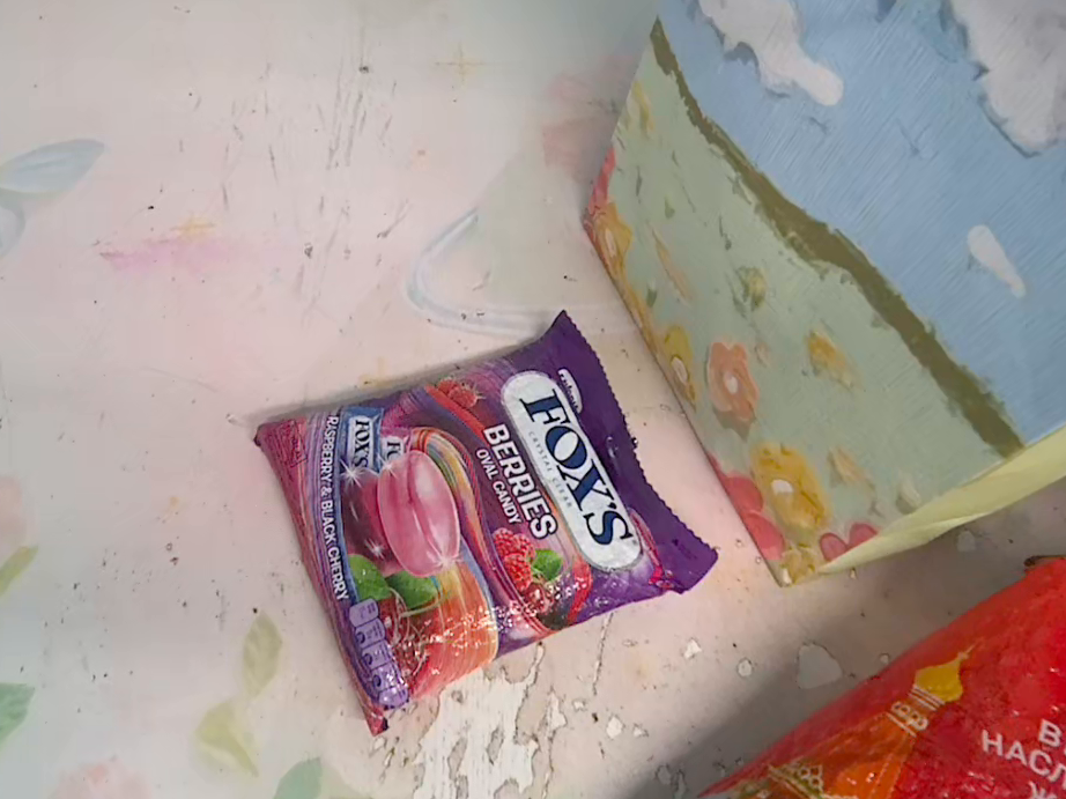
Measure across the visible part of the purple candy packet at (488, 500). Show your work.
True size ≈ 15.6 cm
Opposite edges: (313, 581), (631, 435)
Apparent size = √((631 - 313)² + (581 - 435)²) = 350 px
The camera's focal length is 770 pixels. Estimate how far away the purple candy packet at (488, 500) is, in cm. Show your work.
Depth = focal length × true size / apparent size = 770 × 15.6 / 350 = 34.3 cm
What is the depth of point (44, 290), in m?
0.41
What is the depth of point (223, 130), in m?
0.46
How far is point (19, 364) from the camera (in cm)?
38.6
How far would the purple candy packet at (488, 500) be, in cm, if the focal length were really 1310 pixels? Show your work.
Depth = focal length × true size / apparent size = 1310 × 15.6 / 350 = 58.4 cm
